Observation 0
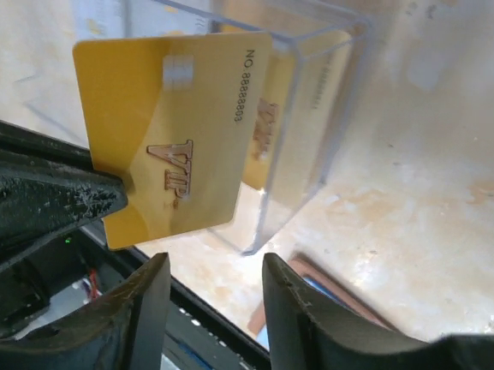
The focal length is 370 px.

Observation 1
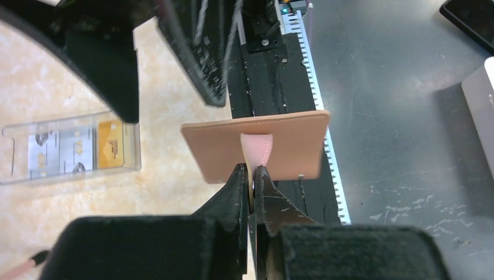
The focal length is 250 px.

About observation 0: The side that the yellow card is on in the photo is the left.
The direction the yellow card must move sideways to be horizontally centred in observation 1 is right.
